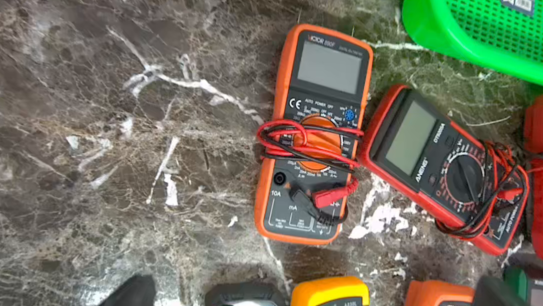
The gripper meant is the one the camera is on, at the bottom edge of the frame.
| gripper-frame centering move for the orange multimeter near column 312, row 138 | 0.1 centimeters left and 6.0 centimeters down. |
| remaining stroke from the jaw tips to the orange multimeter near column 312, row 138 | 17.2 centimeters. |
